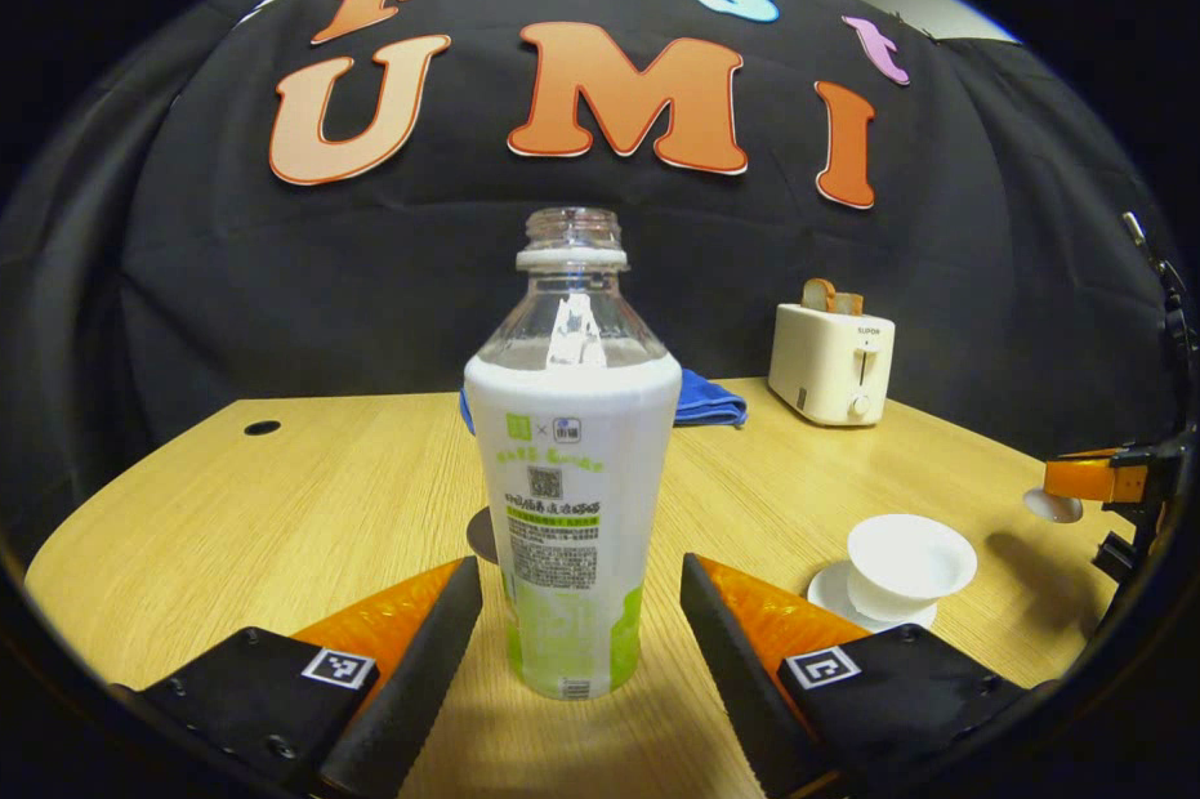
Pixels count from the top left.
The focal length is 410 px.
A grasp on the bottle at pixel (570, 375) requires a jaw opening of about 2.0 in.
